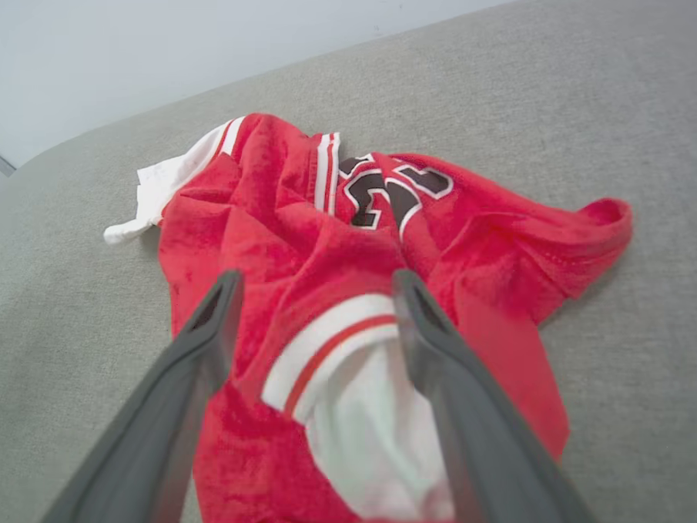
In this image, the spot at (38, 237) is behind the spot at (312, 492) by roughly 21.2 centimetres.
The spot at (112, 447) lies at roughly 5.8 centimetres from the camera.
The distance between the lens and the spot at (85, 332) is 26.5 centimetres.
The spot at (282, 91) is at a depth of 38.6 centimetres.
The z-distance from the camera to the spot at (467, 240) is 17.3 centimetres.
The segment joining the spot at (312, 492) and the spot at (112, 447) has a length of 11.8 centimetres.
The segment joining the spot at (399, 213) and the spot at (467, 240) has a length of 3.8 centimetres.
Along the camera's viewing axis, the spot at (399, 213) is 19.6 centimetres out.
